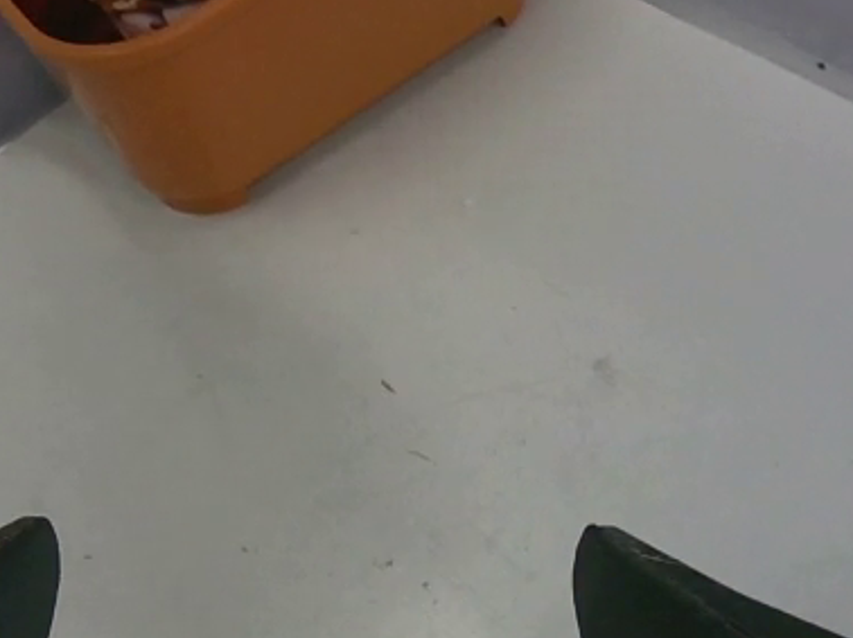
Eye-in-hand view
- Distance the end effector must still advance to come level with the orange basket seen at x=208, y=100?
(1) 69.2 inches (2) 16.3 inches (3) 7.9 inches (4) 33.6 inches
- (2) 16.3 inches
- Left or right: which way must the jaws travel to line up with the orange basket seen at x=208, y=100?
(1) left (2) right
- (1) left
